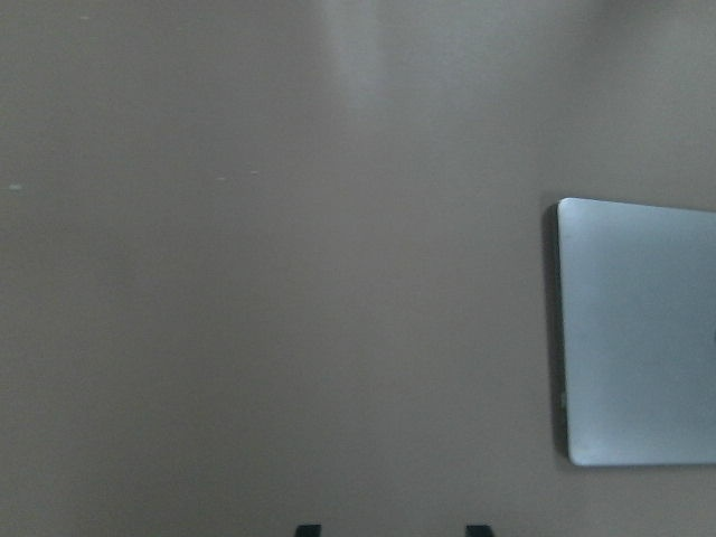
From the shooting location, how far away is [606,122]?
461mm

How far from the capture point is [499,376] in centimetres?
40.7

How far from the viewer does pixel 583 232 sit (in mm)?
432

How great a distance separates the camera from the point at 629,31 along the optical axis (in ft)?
1.58

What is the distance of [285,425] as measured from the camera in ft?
1.21

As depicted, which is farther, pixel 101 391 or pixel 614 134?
pixel 614 134

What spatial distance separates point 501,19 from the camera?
1.485ft

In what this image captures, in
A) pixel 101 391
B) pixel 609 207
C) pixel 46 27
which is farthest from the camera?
pixel 609 207

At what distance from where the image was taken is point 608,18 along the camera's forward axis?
1.568 ft

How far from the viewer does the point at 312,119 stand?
0.40 metres

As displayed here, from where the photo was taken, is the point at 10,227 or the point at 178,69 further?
the point at 178,69

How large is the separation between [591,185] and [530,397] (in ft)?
0.62

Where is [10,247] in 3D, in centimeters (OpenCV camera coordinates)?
(-23.1, -1.6, 34.4)

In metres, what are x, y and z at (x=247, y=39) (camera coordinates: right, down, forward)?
(-0.085, -0.178, 0.400)

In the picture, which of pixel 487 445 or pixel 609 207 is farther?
pixel 609 207

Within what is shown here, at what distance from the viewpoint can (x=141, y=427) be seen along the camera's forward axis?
348 mm

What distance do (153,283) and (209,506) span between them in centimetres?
15.6

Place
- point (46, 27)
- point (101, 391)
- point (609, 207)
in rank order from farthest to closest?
1. point (609, 207)
2. point (46, 27)
3. point (101, 391)

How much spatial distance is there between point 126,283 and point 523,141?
33.1cm

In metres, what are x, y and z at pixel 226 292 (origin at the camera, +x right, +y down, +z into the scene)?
(-0.094, 0.015, 0.372)

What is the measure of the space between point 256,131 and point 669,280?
1.189 ft

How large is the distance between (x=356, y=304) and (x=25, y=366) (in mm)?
224

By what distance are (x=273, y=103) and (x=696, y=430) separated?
431mm
